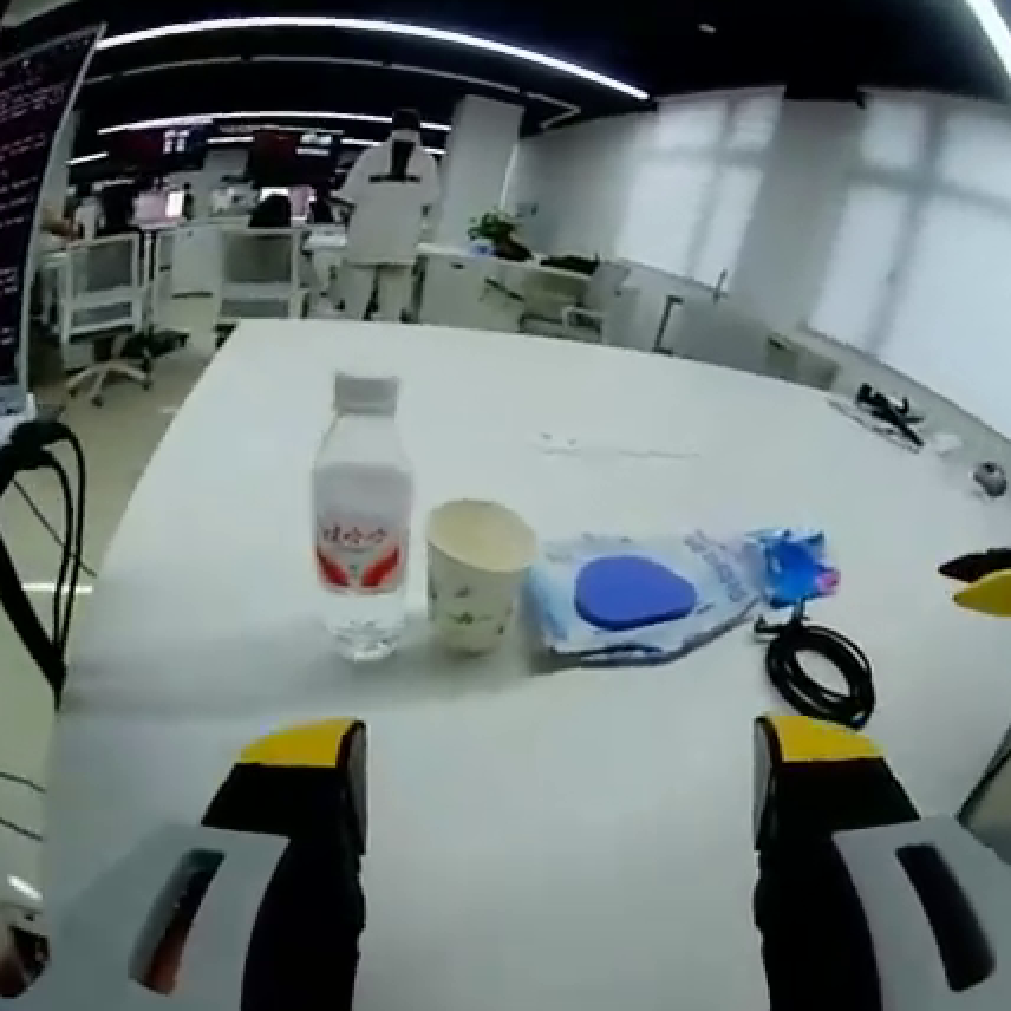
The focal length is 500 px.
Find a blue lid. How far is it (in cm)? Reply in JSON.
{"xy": [627, 591], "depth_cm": 39.4}
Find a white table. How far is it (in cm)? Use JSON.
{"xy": [494, 768], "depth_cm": 24.8}
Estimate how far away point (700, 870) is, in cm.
21.1
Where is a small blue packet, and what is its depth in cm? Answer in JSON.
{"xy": [799, 565], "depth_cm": 50.1}
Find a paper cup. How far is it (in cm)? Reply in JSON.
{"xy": [478, 575], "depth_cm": 27.0}
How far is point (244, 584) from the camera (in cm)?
30.7
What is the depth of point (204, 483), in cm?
38.6
